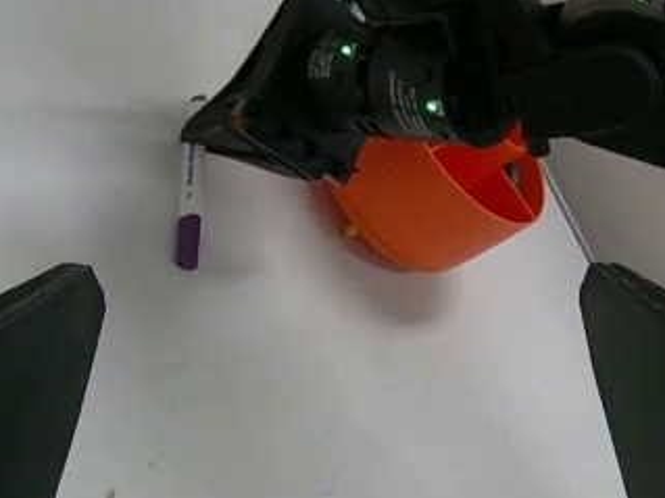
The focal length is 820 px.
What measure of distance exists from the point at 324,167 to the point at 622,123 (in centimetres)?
16.8

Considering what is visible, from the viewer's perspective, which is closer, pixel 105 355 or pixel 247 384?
pixel 105 355

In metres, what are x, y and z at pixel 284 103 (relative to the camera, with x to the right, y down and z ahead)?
(-0.023, -0.072, 0.401)

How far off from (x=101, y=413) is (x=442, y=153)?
0.269 metres

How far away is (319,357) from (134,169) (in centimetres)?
14.9

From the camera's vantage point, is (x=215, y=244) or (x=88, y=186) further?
(x=215, y=244)

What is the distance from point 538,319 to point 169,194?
356mm

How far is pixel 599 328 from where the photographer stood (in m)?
0.145

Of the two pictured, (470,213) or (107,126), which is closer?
(107,126)

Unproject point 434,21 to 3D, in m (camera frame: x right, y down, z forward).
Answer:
(0.043, -0.096, 0.337)

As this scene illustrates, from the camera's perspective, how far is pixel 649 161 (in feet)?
1.040

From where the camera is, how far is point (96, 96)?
451 mm

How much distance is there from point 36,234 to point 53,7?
15.3cm

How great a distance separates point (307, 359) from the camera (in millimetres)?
468

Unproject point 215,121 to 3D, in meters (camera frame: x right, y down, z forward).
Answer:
(-0.064, -0.071, 0.450)

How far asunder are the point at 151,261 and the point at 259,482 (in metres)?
0.123

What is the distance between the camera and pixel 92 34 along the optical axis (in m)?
0.473

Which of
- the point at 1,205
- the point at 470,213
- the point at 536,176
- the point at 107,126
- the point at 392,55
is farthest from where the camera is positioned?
the point at 536,176

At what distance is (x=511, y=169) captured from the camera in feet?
1.782

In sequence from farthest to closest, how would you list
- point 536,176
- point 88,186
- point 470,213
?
point 536,176 → point 470,213 → point 88,186

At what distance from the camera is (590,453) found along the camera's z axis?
2.076 feet

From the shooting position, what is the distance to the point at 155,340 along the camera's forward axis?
0.404 meters

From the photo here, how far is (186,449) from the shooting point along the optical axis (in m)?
0.387
